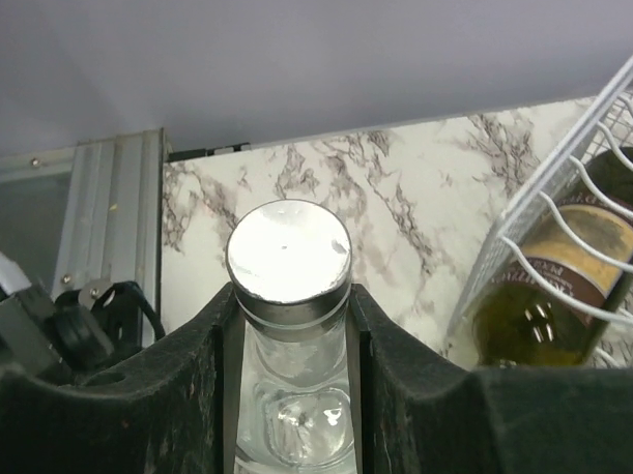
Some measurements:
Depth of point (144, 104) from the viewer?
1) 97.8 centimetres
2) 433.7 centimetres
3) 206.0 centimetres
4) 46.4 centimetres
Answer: 4
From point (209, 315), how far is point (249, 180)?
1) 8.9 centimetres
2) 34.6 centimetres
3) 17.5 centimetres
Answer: 2
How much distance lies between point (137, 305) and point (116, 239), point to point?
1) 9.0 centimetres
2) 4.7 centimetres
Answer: 1
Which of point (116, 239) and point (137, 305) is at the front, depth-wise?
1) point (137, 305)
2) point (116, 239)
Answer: 1
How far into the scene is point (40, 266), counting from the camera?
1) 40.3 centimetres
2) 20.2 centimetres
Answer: 1
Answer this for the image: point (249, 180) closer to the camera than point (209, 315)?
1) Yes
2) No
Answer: 2
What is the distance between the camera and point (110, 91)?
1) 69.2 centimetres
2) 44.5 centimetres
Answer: 2
